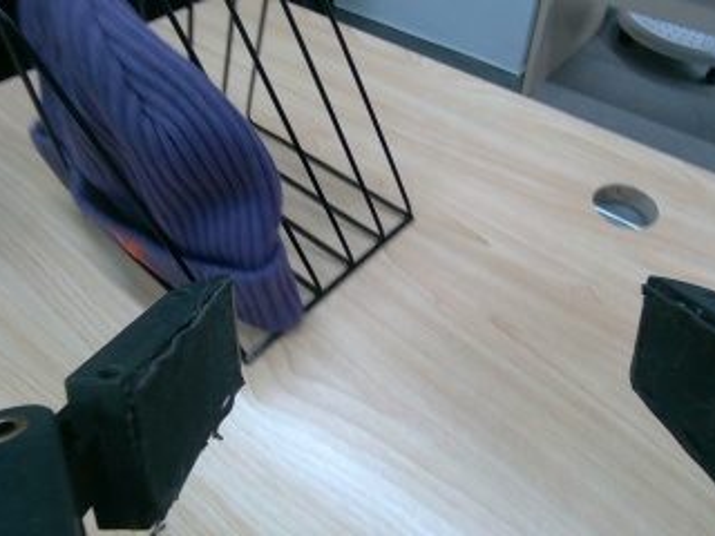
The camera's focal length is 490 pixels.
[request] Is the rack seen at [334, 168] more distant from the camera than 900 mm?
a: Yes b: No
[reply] b
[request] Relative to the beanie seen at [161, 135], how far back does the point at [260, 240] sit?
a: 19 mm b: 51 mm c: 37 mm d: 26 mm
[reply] c
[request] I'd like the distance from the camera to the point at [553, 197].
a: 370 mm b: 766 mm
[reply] a
